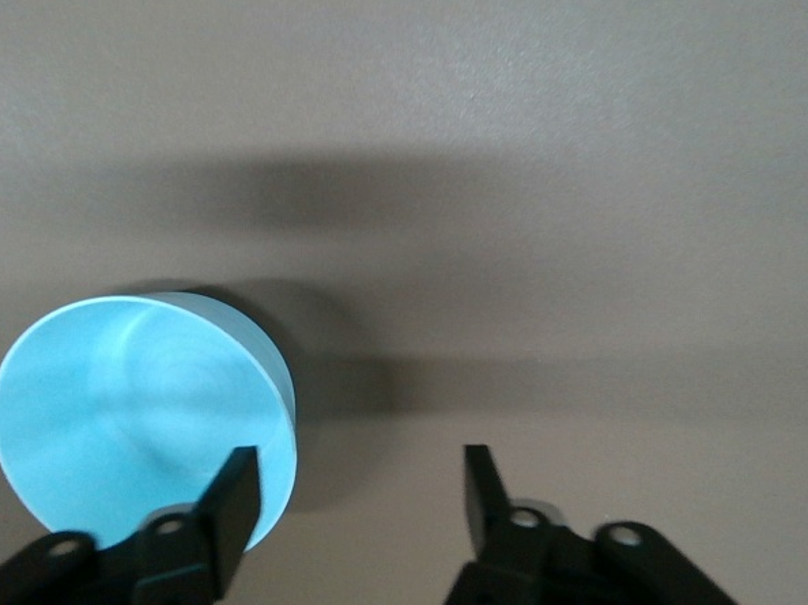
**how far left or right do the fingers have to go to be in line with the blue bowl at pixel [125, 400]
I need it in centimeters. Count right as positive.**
-11.6

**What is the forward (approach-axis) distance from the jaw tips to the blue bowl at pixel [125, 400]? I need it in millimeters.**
83

